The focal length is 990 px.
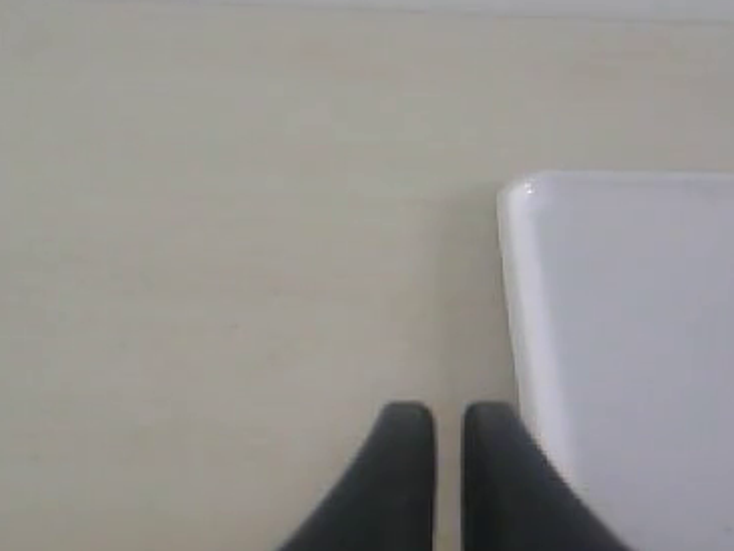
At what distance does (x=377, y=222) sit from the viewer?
46.9 centimetres

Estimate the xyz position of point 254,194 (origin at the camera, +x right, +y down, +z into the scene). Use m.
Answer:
(-0.055, -0.040, 0.490)

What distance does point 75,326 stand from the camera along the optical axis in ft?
1.36

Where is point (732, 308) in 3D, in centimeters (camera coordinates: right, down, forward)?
(15.8, 1.4, 41.6)

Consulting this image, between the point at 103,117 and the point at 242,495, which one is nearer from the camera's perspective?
the point at 242,495

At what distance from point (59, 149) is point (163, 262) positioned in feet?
0.39

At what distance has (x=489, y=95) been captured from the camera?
0.57 metres

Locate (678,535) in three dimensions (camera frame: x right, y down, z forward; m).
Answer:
(0.103, 0.086, 0.325)

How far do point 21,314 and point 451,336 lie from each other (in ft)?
0.57

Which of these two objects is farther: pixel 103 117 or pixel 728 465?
pixel 103 117

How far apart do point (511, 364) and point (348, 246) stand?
0.10 meters

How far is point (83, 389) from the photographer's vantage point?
386 millimetres

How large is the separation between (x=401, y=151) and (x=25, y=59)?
0.24m

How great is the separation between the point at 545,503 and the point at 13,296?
37.3 centimetres

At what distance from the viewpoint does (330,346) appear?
401 mm

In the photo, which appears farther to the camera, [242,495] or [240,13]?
[240,13]

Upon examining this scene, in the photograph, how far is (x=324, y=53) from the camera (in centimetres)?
61.3

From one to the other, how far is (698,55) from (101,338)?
40.9 cm

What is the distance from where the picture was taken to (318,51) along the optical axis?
61.5cm

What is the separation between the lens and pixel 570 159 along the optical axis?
514 millimetres

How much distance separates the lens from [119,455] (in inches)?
14.13
